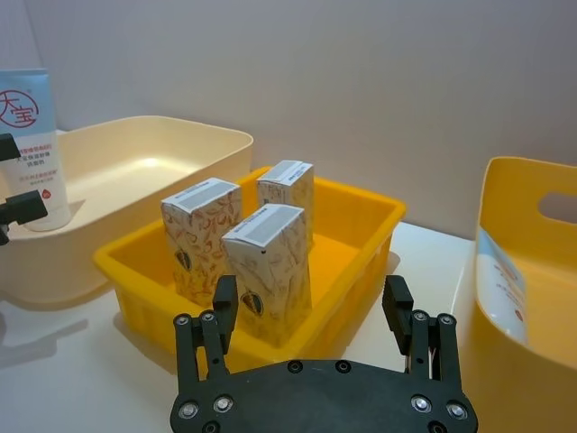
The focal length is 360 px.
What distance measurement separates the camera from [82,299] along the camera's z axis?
1.060 ft

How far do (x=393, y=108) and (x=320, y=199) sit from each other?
0.143 metres

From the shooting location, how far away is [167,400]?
0.802 feet

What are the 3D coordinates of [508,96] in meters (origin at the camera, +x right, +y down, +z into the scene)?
(0.228, -0.125, 0.368)

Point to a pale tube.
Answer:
(500, 275)

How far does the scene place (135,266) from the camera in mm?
297

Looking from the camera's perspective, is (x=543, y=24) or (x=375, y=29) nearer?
(x=543, y=24)

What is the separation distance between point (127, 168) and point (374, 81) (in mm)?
410

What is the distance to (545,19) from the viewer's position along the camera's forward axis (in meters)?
0.329

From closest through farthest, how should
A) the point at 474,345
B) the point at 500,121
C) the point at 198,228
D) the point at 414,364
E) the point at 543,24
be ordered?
the point at 414,364 < the point at 474,345 < the point at 198,228 < the point at 543,24 < the point at 500,121

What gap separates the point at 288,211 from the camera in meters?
0.267

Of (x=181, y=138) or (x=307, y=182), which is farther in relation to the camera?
(x=181, y=138)

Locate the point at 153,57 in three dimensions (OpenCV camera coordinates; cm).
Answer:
(-22.2, -25.9, 57.2)

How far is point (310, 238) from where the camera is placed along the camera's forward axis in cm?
39.9

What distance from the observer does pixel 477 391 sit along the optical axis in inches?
7.06

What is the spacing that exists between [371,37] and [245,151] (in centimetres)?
20.8

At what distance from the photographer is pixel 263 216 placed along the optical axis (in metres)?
0.264

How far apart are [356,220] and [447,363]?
0.271 metres
